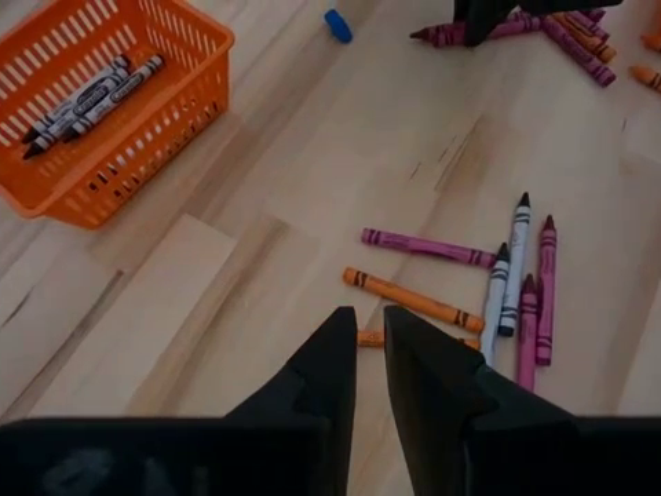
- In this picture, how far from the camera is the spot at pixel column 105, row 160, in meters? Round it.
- 0.24 m
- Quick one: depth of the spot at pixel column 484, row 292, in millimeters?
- 259 mm
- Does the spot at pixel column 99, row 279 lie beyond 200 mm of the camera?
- Yes
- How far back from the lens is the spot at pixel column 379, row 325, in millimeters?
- 254 mm
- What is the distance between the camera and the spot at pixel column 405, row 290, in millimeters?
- 256 mm
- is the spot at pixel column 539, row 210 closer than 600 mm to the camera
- Yes
